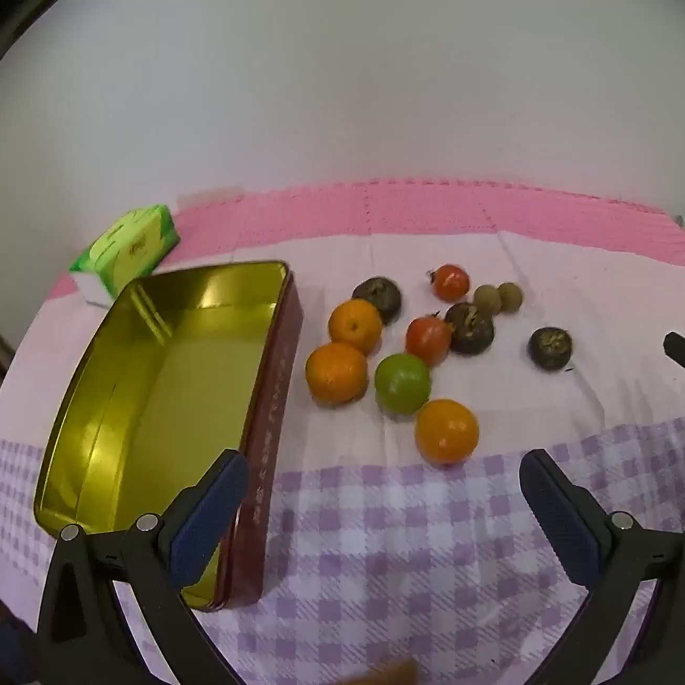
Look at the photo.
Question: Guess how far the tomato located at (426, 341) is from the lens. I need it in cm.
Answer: about 19.6 centimeters

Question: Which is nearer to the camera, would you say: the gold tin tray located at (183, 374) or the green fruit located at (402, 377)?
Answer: the green fruit

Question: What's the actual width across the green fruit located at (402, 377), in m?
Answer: about 0.031 meters

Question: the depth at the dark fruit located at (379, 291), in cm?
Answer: about 22.6 centimeters

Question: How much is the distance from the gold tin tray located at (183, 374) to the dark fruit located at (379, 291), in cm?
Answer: about 16.4 centimeters

